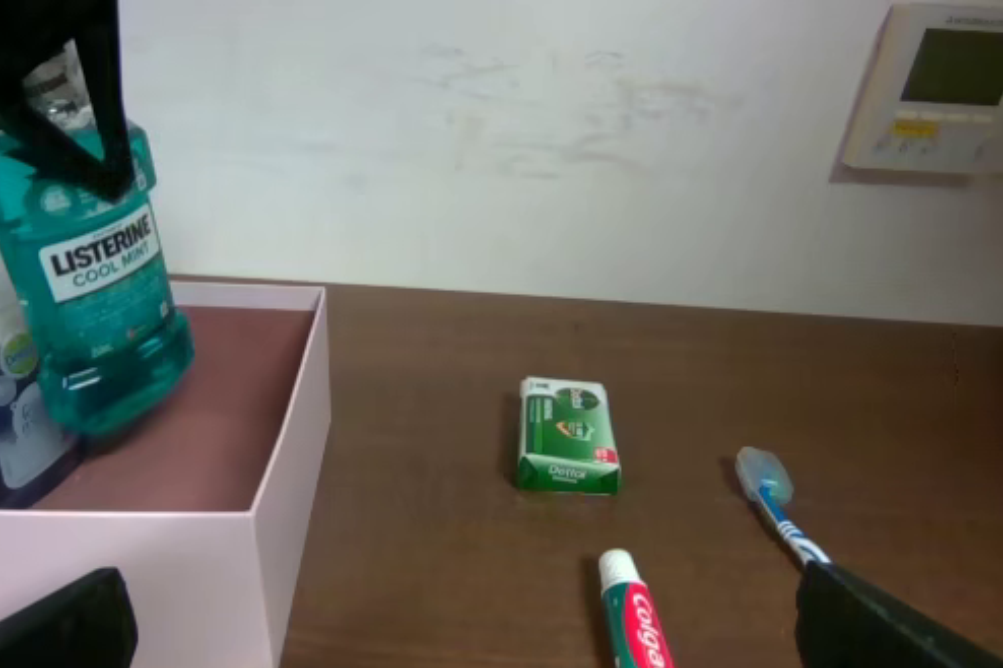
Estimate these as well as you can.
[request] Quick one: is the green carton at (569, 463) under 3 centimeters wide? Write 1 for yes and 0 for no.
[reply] 0
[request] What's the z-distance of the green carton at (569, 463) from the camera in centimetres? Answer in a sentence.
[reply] The green carton at (569, 463) lies at roughly 37 centimeters from the camera.
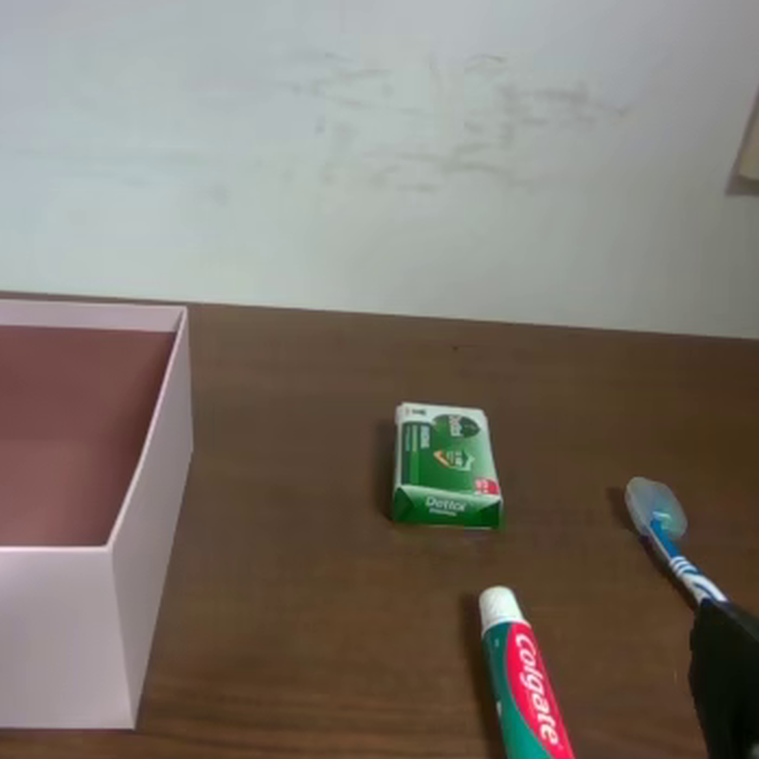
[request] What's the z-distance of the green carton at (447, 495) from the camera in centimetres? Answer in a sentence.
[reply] The green carton at (447, 495) lies at roughly 37 centimeters from the camera.
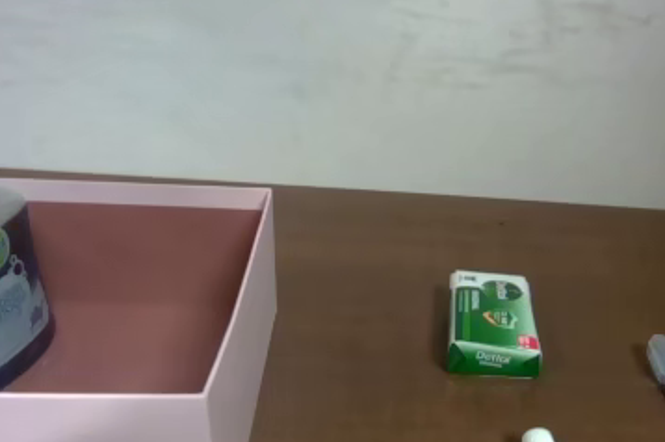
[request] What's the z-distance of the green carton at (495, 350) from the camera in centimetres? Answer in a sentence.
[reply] The green carton at (495, 350) lies at roughly 37 centimeters from the camera.
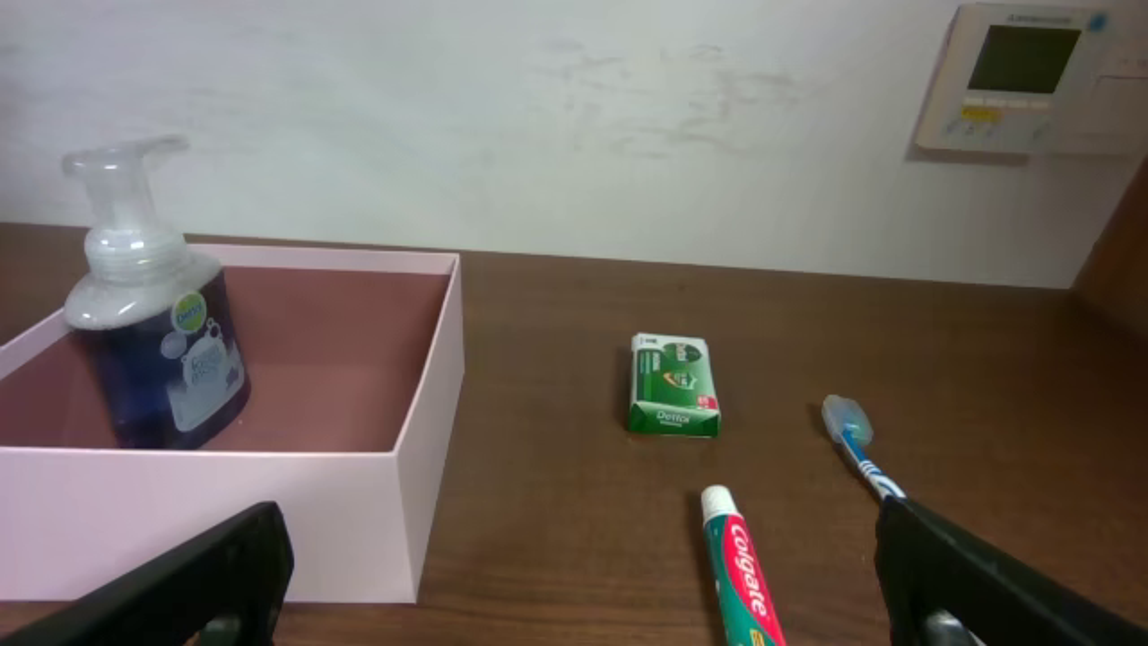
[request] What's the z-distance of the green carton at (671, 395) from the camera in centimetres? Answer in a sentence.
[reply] The green carton at (671, 395) lies at roughly 37 centimeters from the camera.
